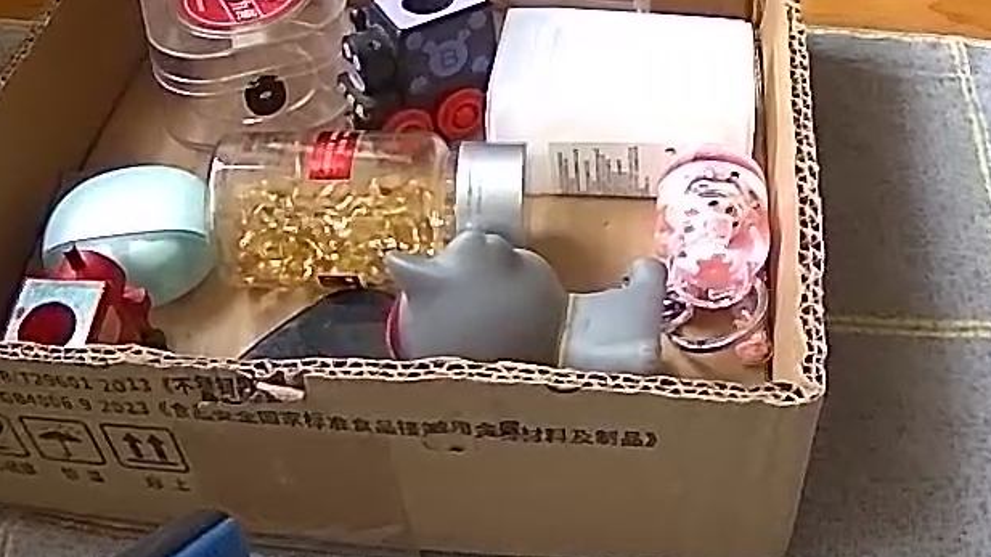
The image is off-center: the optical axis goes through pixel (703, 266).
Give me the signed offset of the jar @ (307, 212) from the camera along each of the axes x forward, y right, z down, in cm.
(34.0, -9.7, -1.2)

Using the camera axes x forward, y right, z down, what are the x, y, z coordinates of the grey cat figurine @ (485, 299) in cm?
(29.8, -3.8, 1.1)

